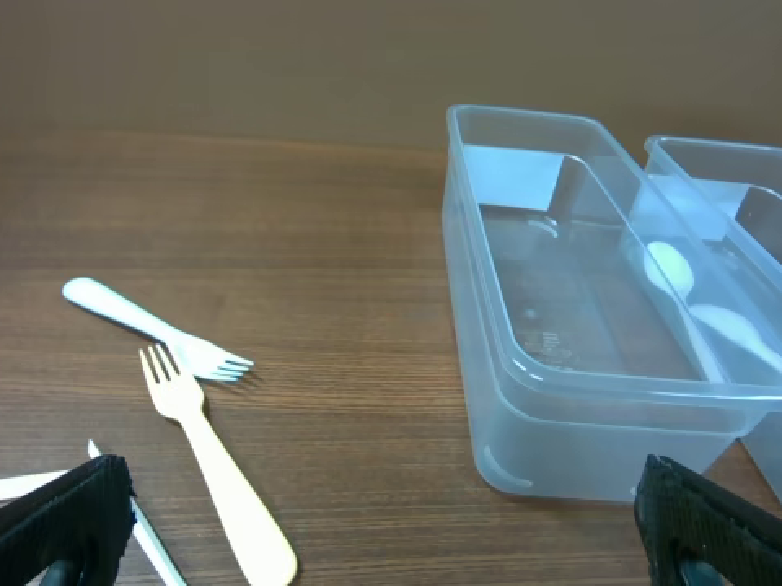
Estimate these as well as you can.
Which way should the wrist camera pan, left or right, to bring the cream fork at <258, 539> to the middle of the image?

left

If the gripper ignored the item closer to the image's top edge, which of the white plastic fork at <214, 365> or the cream fork at <258, 539> would it pick?

the cream fork

Scanning the photo bottom row first and moving up, which gets encountered earlier, the cream fork at <258, 539> or the white plastic fork at <214, 365>?

the cream fork

